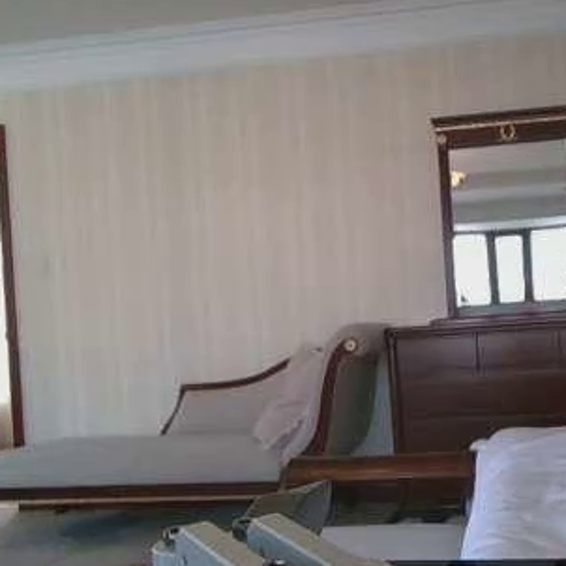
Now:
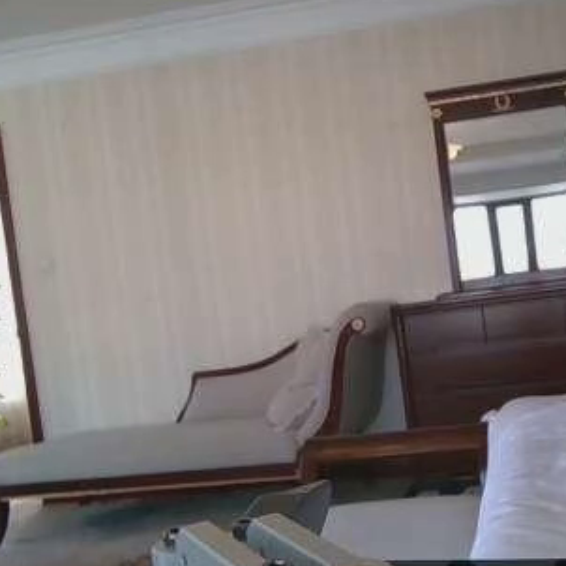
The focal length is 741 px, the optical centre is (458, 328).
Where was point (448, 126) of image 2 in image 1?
[453, 153]
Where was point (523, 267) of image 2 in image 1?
[520, 297]
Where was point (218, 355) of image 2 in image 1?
[207, 368]
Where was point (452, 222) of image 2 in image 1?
[451, 248]
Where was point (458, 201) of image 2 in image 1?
[457, 228]
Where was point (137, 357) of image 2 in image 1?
[126, 365]
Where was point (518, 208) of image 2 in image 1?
[517, 239]
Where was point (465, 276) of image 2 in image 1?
[461, 303]
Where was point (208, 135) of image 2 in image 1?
[213, 148]
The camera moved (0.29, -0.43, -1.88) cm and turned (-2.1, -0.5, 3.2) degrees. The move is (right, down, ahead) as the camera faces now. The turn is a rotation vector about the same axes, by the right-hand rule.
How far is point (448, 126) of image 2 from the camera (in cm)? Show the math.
In image 1: (453, 153)
Lens distortion: small
Corrected for the turn = (453, 153) rotated by (2.1, 0.5, -3.2) degrees = (449, 124)
Disparity in y = 124 - 126 = -2 px, too small to triangulate
Depth by eye ≈ 361.5 cm
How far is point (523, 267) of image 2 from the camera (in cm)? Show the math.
In image 1: (520, 297)
Lens distortion: small
Corrected for the turn = (520, 297) rotated by (2.1, 0.5, -3.2) degrees = (524, 266)
Disparity in x = 524 - 523 = 1 px, too small to triangulate
Depth by eye ≈ 362.9 cm
